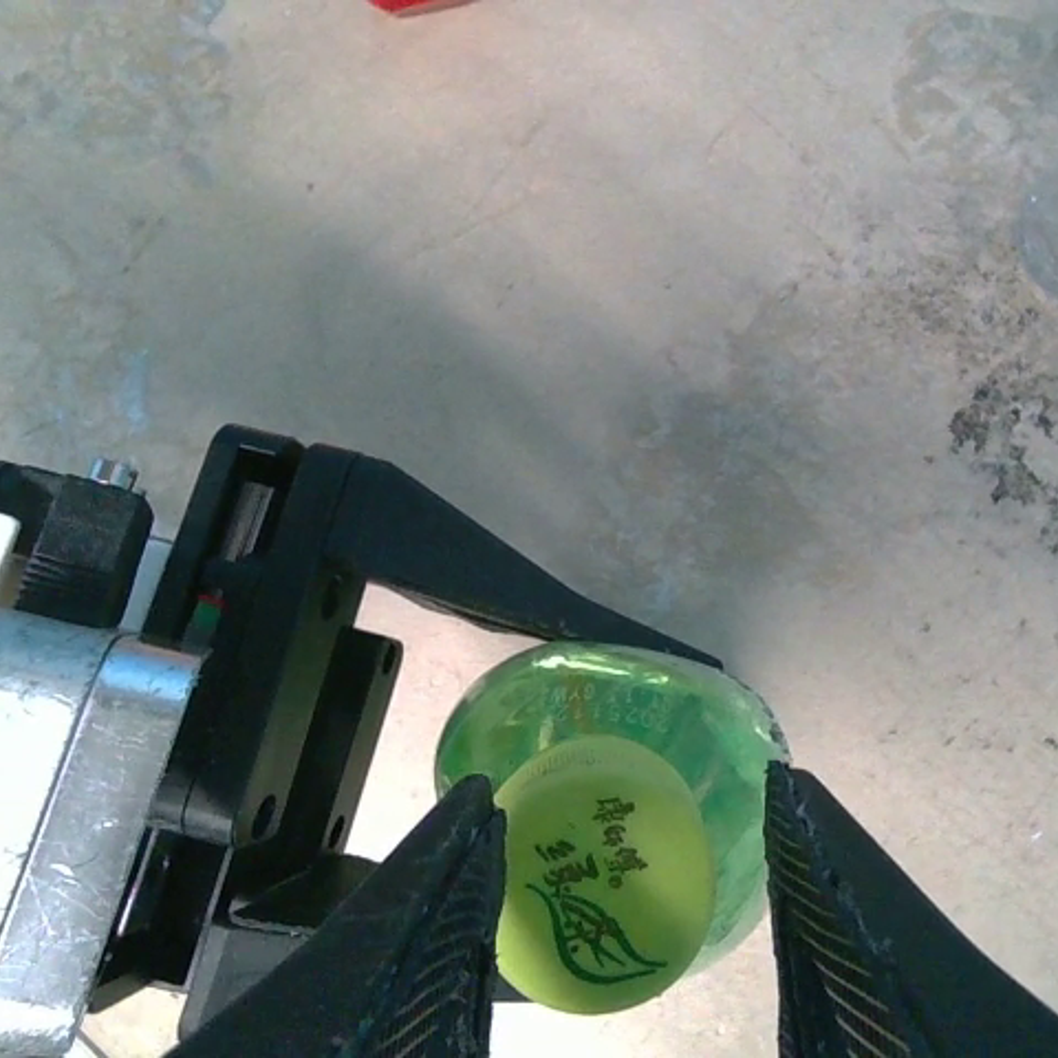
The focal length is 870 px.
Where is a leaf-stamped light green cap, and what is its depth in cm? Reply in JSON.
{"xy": [609, 891], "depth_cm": 10.1}
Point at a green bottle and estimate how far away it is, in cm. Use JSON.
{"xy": [624, 759], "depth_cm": 10.8}
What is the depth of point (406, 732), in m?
0.323
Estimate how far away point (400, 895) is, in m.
0.067
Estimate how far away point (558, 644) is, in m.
0.160
